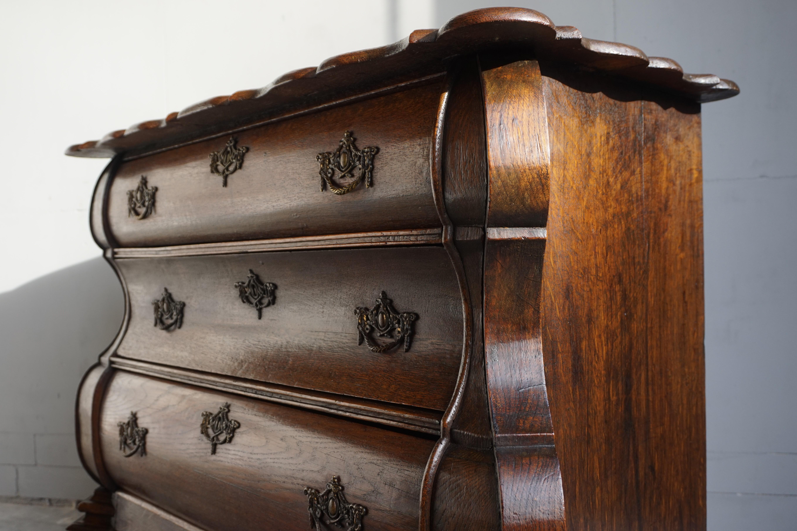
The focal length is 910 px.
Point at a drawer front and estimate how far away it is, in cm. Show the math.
Position in the image: (306, 320)
Endpoints: (131, 308), (461, 332)
Apparent span = √((461 - 131)² + (332 - 308)²) = 331 px
Physical span ≈ 56.0 cm
Depth = focal length · physical span / apparent span = 910 · 56.0 / 331 = 154.0 cm
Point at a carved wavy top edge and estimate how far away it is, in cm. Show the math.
Position in the image: (410, 64)
Endpoints: (66, 150), (735, 83)
Apparent span = √((735 - 66)² + (150 - 83)²) = 672 px
Physical span ≈ 99.8 cm
Depth = focal length · physical span / apparent span = 910 · 99.8 / 672 = 135.1 cm
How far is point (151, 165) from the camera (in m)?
1.91
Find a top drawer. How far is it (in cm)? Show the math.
Position in the image: (287, 178)
Endpoints: (107, 214), (430, 147)
Apparent span = √((430 - 107)² + (214 - 147)²) = 330 px
Physical span ≈ 55.5 cm
Depth = focal length · physical span / apparent span = 910 · 55.5 / 330 = 153.0 cm
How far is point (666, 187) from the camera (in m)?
1.50
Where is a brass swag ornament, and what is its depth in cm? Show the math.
Position in the image: (347, 165)
Endpoints: (321, 179), (378, 147)
Apparent span = √((378 - 321)² + (179 - 147)²) = 65 px
Physical span ≈ 10.1 cm
Depth = focal length · physical span / apparent span = 910 · 10.1 / 65 = 141.4 cm
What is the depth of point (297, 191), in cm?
150.6
